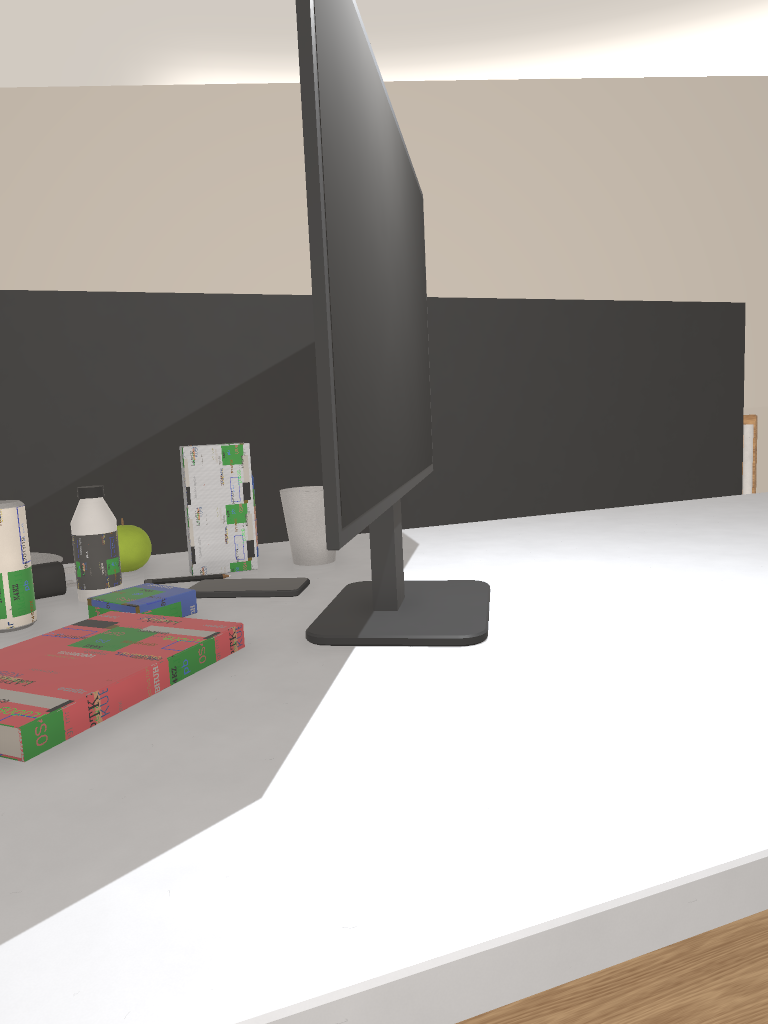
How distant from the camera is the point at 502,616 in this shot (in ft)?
2.35

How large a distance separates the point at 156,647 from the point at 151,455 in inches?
30.27

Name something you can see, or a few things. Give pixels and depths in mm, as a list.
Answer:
- bottle (95, 545): 850 mm
- monitor (370, 339): 545 mm

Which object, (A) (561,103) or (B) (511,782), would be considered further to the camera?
(A) (561,103)

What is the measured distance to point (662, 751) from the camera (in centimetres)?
42.0

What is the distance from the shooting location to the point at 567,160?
11.603 feet

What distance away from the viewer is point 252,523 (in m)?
1.00

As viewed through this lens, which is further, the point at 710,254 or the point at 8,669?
the point at 710,254

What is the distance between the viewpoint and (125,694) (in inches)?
20.52

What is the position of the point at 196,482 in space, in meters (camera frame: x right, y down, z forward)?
(-0.253, -0.040, 0.963)

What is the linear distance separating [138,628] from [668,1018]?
982 millimetres

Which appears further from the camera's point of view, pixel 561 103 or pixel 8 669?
pixel 561 103

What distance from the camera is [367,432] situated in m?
0.52

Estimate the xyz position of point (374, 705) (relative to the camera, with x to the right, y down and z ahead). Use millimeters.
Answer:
(-7, 138, 508)

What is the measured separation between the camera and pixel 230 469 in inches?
38.55

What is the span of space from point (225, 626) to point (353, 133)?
1.358 feet

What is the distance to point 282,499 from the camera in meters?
1.02

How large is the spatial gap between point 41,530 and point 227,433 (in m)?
0.36
